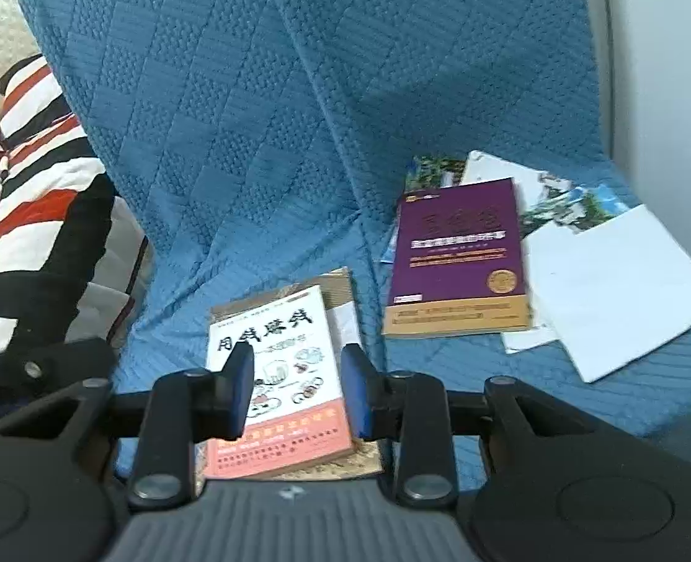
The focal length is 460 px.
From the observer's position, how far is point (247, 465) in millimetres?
406

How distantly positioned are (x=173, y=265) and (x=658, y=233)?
66.1 centimetres

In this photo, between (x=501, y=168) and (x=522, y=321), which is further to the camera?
(x=501, y=168)

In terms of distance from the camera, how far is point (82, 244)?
60.1 cm

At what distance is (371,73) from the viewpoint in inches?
18.54

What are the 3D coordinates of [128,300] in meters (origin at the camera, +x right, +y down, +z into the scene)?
(-0.316, 0.032, 0.635)

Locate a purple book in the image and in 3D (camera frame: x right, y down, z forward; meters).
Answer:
(458, 258), at (0.124, -0.024, 0.504)

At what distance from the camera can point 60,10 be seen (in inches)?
17.37

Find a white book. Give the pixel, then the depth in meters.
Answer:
[271, 363], 0.481 meters

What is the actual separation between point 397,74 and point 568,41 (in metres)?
0.214

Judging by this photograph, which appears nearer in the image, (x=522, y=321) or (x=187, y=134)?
(x=522, y=321)

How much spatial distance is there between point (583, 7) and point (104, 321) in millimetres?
740

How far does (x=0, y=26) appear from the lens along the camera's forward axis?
1.094 meters

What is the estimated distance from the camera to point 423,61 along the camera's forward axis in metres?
0.467

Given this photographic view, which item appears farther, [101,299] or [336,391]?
[101,299]

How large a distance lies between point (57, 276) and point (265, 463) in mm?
385

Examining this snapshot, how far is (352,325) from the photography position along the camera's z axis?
19.62 inches

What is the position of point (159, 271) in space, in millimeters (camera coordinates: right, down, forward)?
(-287, -13, 684)

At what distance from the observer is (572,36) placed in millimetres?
446

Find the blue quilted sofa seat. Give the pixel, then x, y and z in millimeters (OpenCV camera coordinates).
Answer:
[262, 208], at (-115, -101, 644)
